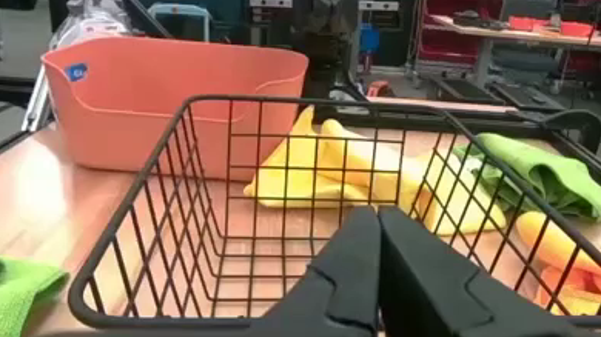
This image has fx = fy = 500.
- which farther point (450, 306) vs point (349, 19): point (349, 19)
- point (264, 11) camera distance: 22 inches
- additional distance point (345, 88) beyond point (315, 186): 12 inches
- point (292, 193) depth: 19 inches
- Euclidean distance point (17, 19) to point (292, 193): 230 inches
